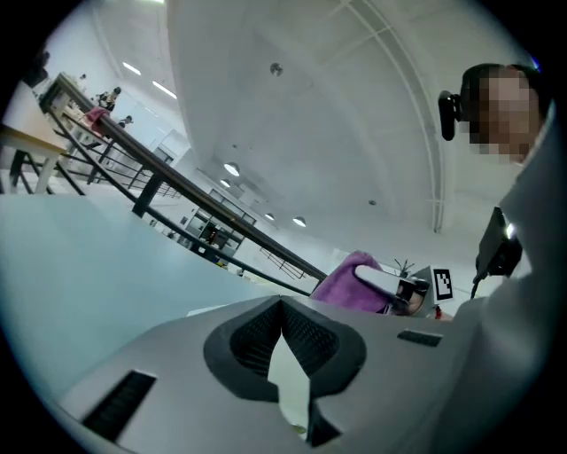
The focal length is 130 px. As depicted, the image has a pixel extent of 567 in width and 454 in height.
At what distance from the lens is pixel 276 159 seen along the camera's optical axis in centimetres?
394.2

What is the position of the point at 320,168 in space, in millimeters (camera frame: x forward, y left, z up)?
(3468, -1008, 1614)

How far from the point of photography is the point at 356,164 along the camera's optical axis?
275.6 centimetres

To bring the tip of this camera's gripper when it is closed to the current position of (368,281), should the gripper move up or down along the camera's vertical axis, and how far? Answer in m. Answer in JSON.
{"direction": "down", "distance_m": 0.037}

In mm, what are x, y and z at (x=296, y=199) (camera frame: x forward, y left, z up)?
(5434, -514, 1120)

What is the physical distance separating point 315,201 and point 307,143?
7.645 feet

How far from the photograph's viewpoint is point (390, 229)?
3474 millimetres

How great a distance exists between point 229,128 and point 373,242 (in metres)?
5.723

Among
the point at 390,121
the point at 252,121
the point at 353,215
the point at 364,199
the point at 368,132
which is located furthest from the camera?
the point at 353,215

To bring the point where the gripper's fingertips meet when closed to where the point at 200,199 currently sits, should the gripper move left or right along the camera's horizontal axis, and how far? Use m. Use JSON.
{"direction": "left", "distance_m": 0.429}

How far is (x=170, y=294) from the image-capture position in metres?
0.255

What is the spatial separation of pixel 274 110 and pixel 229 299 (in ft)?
11.741

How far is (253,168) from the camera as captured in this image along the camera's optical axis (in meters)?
4.944

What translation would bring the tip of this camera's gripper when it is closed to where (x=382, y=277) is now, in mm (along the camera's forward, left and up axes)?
(71, -151, -28)

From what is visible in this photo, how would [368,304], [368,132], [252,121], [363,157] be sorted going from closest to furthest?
1. [368,304]
2. [368,132]
3. [363,157]
4. [252,121]

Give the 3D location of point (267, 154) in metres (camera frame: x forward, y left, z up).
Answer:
(3.941, 0.534, 2.308)

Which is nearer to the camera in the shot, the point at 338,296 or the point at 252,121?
the point at 338,296

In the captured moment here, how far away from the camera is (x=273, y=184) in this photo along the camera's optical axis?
533.0cm

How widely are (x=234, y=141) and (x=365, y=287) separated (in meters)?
5.105

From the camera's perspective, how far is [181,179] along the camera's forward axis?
54.3cm

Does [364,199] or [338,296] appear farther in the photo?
[364,199]

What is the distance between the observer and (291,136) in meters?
2.976

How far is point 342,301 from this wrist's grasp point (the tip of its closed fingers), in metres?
0.157

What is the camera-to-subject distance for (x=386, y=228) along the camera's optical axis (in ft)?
11.691

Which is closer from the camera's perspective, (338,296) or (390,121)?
(338,296)

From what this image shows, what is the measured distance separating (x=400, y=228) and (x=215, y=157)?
7.405 m

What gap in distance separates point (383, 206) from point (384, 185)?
78.7 cm
